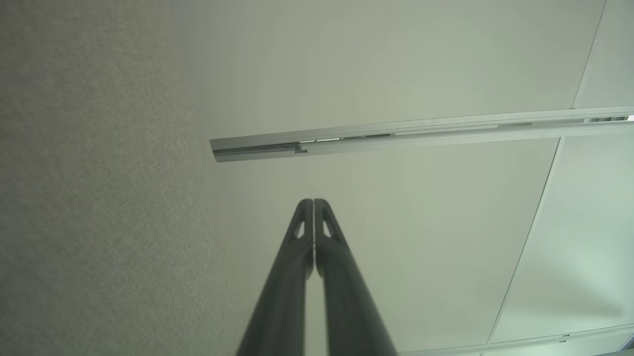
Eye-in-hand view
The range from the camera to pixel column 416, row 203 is 778 mm.
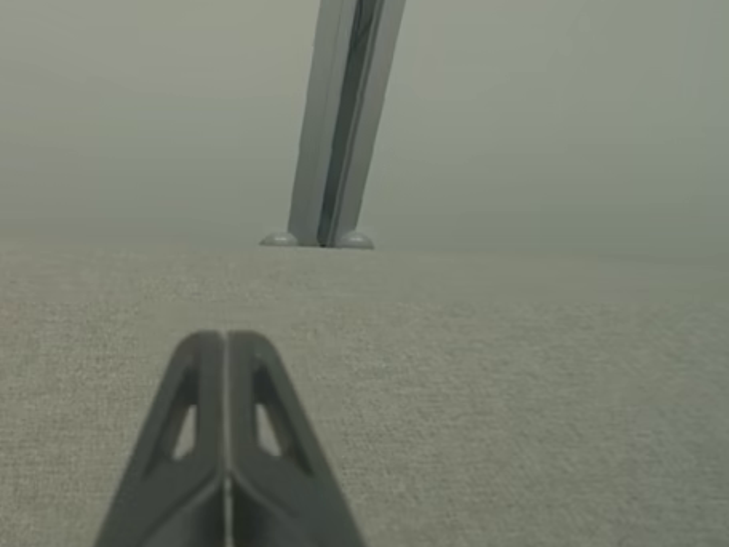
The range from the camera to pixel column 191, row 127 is 702 mm.
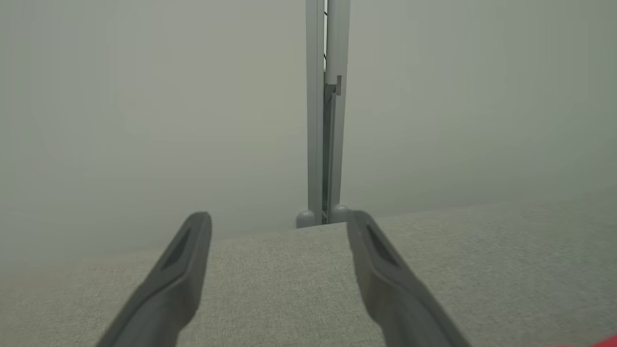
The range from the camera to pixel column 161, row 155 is 616 mm.
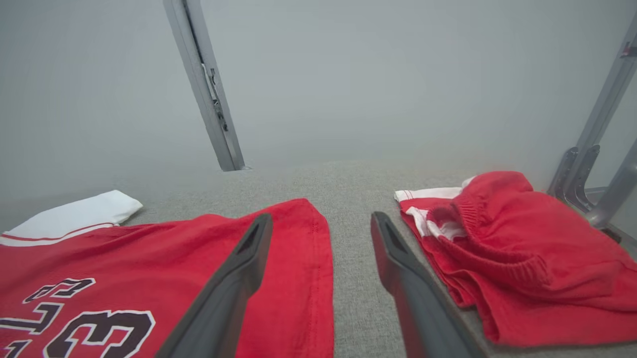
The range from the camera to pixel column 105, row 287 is 209 mm.
